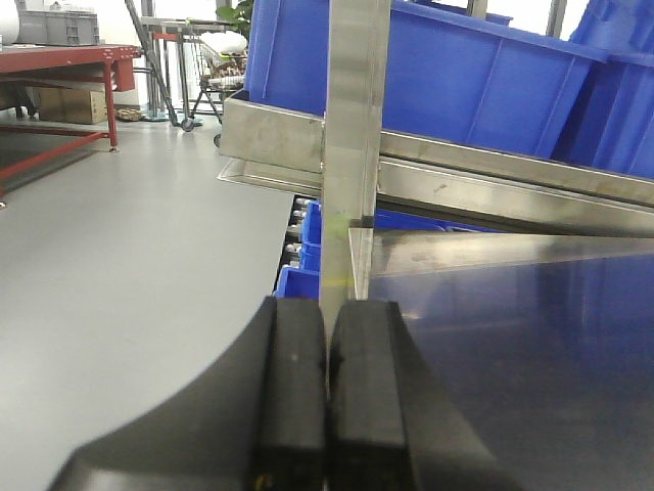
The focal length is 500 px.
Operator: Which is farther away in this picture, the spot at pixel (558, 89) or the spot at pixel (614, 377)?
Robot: spot at pixel (558, 89)
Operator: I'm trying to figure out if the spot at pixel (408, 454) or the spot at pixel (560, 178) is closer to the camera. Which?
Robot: spot at pixel (408, 454)
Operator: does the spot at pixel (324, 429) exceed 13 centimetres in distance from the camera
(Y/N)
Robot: N
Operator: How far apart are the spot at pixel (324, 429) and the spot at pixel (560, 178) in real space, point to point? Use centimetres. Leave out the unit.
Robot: 61.9
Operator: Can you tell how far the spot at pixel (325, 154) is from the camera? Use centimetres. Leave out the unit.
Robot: 56.4
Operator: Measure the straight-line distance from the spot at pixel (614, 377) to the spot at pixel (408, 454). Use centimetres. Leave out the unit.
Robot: 31.5
